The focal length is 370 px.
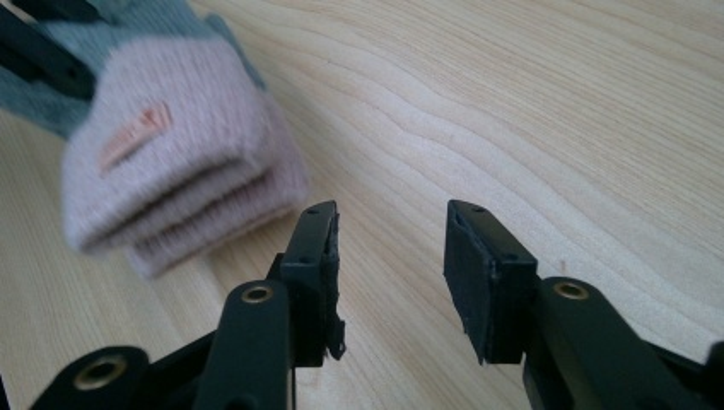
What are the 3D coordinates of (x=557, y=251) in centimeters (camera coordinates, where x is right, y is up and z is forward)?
(7.9, -1.8, 14.8)

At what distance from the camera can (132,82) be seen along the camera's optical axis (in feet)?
0.428

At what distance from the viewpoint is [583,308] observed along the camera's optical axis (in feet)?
0.209

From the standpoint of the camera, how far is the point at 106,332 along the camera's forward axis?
0.175 metres

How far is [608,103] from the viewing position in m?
0.170

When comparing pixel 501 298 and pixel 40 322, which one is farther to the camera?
pixel 40 322

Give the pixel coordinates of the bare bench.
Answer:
[513, 110]

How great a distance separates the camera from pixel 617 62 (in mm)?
178

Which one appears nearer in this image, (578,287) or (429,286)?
(578,287)

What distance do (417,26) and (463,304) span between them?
0.593ft

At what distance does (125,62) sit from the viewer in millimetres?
135

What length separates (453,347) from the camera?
14.1 centimetres

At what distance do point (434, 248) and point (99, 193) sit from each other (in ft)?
0.408

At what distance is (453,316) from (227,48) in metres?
0.140

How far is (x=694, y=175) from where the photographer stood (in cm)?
14.9

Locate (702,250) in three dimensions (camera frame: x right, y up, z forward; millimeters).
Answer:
(127, -16, 137)

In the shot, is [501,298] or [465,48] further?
[465,48]

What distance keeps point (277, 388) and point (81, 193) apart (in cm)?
11.1

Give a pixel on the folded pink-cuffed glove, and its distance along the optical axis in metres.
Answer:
(180, 171), 0.118 metres
